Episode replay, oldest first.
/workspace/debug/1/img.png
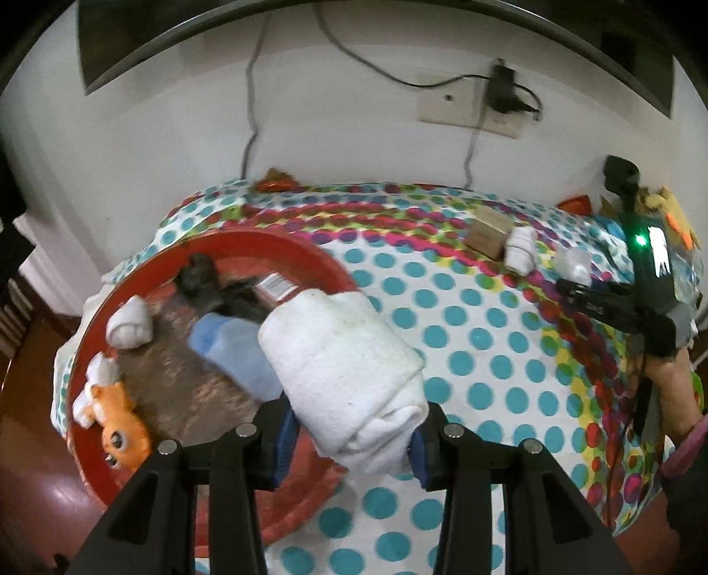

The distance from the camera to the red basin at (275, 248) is eleven inches.
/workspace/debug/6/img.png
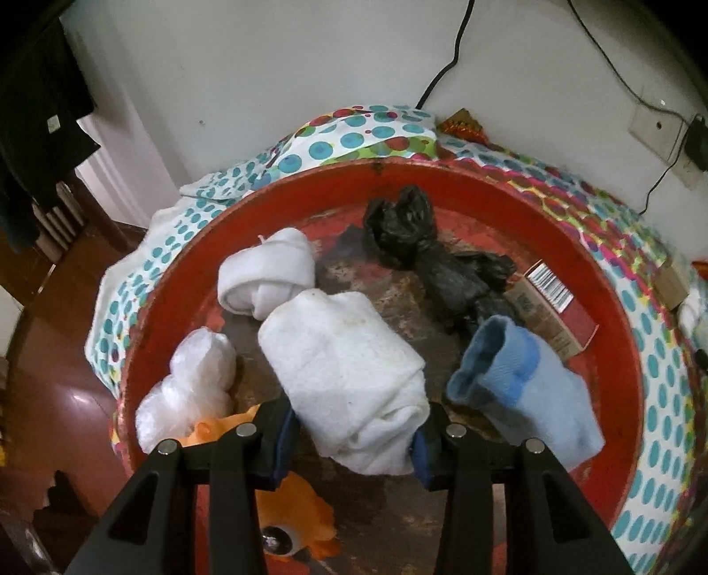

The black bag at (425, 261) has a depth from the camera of six inches.
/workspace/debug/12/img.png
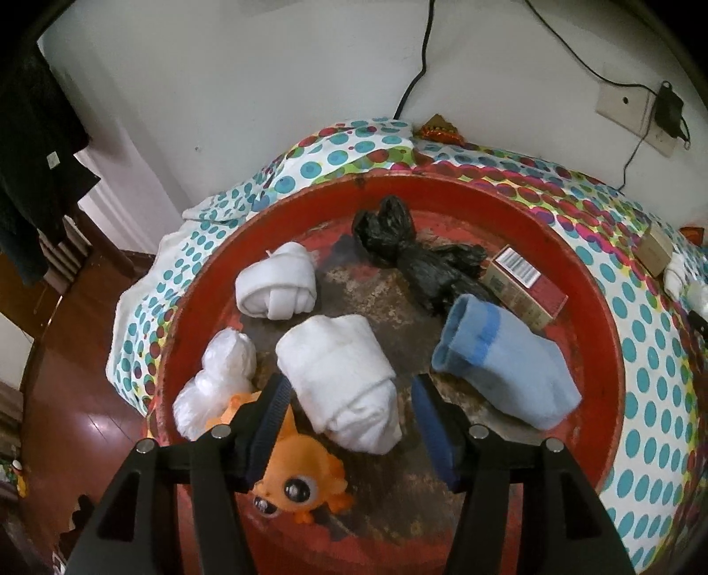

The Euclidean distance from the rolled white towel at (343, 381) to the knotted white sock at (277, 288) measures three inches.
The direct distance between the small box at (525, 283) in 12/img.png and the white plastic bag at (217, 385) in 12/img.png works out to eight inches.
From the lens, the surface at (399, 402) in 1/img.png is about three inches away.
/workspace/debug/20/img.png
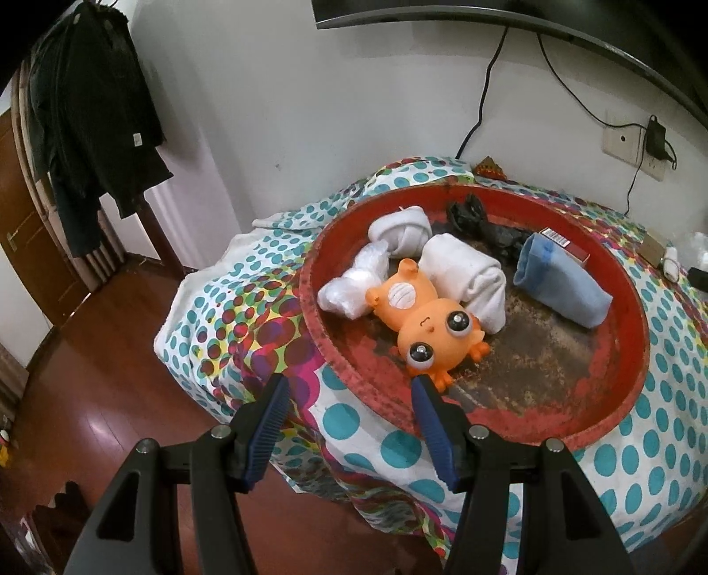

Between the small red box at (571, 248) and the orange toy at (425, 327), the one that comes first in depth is the orange toy.
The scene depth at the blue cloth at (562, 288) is seven inches.
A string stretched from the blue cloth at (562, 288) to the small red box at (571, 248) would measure three inches.
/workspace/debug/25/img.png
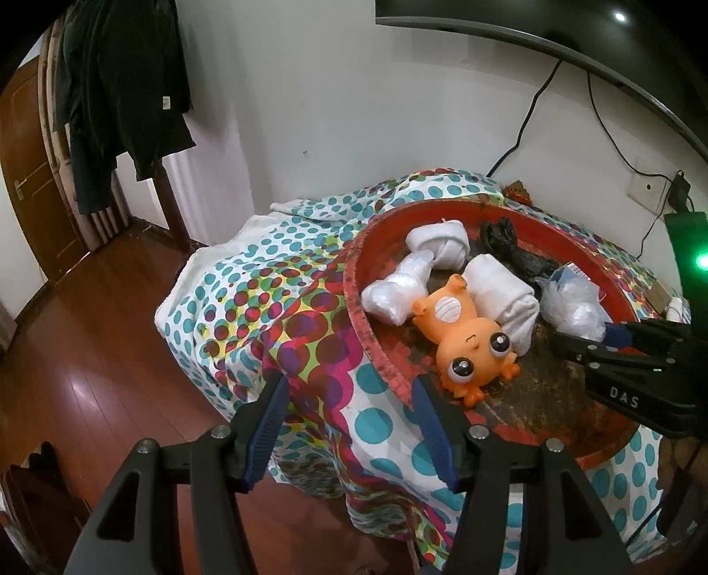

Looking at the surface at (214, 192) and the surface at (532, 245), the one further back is the surface at (214, 192).
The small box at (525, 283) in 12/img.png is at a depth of six inches.
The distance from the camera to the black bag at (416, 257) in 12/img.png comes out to seven inches.
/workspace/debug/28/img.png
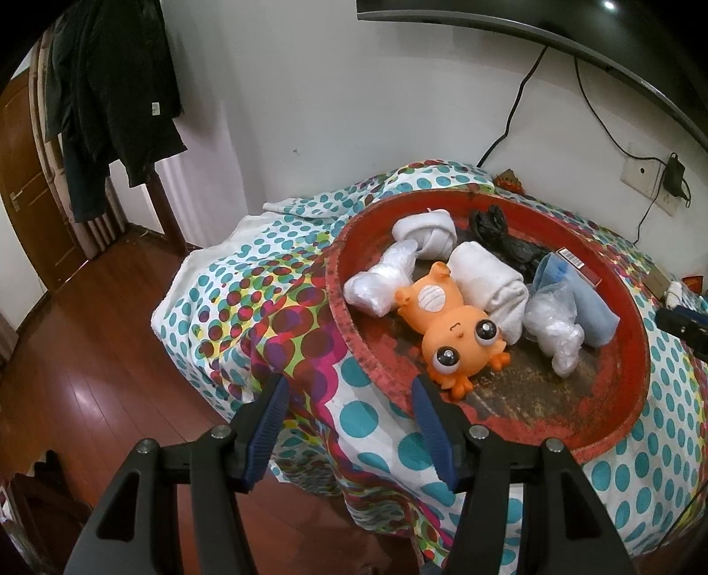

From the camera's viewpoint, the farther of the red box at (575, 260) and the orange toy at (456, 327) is the red box.
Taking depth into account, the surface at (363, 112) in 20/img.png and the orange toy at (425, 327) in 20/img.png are twenty inches apart.
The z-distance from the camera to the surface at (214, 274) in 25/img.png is eighteen inches.
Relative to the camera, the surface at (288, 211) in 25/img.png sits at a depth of twenty-six inches.
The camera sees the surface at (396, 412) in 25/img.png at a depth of seven inches.
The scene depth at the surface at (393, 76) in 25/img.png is fifteen inches.
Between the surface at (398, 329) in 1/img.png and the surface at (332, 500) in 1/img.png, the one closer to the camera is the surface at (332, 500) in 1/img.png.
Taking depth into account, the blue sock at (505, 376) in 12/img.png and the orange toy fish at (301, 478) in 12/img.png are four inches apart.
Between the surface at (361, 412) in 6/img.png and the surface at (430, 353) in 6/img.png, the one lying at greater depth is the surface at (430, 353) in 6/img.png.
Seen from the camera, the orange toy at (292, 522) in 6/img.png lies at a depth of three inches.
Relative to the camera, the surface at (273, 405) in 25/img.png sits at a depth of four inches.
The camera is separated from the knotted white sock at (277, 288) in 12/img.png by seven inches.
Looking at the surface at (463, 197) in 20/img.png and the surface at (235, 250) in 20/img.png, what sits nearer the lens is the surface at (463, 197) in 20/img.png.
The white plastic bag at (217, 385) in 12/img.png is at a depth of six inches.
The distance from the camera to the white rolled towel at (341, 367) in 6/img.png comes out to three inches.
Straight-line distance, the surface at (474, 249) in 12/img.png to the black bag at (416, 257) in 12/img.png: two inches.
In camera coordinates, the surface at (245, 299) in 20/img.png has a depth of sixteen inches.
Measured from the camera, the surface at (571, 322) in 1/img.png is nine inches away.
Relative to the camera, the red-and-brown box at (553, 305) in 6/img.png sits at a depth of five inches.
